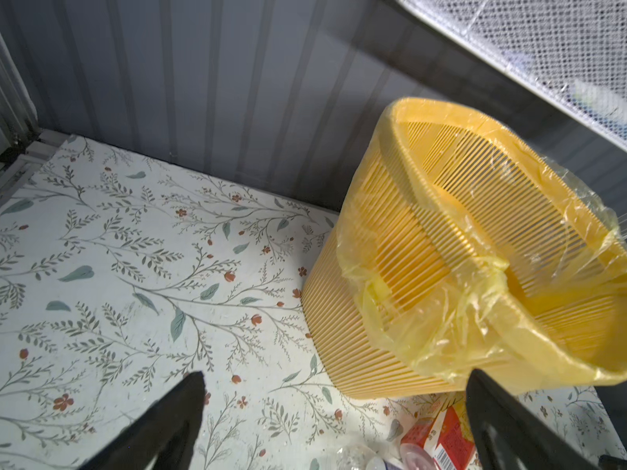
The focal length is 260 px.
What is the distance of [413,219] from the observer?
0.606 feet

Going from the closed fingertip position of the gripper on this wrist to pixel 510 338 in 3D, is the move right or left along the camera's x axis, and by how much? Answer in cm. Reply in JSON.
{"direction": "right", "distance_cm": 10.3}

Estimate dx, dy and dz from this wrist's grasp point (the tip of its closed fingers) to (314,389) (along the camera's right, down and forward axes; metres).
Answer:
(-0.004, 0.149, 0.271)

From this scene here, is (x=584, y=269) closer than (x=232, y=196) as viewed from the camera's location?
Yes

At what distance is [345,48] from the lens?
352 mm

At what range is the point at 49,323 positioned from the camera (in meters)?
0.32

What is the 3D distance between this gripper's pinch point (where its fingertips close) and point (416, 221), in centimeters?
12.6

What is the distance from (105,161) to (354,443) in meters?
0.54

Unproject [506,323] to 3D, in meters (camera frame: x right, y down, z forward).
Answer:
(0.106, 0.046, 0.137)

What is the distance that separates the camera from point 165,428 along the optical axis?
7.6 cm

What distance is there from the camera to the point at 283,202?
0.53 meters

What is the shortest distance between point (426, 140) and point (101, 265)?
1.421 ft

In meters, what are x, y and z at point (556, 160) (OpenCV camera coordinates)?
(0.467, -0.134, 0.469)

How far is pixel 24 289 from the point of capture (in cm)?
32.5

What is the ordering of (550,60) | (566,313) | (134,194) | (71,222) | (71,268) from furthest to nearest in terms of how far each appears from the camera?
(134,194)
(71,222)
(71,268)
(550,60)
(566,313)

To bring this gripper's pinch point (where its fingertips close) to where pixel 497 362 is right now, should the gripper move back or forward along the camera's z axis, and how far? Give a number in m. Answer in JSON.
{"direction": "forward", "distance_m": 0.059}

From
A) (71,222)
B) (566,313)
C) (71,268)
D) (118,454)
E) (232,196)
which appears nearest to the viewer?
(118,454)

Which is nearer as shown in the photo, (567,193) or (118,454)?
(118,454)

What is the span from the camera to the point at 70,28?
1.165 feet

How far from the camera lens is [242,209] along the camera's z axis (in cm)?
48.4

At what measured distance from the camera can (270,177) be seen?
53.0 cm

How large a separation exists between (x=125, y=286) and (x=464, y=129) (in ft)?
1.53

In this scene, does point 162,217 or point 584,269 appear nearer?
point 584,269

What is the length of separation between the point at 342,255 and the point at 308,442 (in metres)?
0.24

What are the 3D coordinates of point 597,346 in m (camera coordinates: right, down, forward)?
(0.221, 0.081, 0.187)

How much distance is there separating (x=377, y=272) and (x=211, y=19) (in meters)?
0.35

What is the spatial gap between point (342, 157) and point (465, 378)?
0.39m
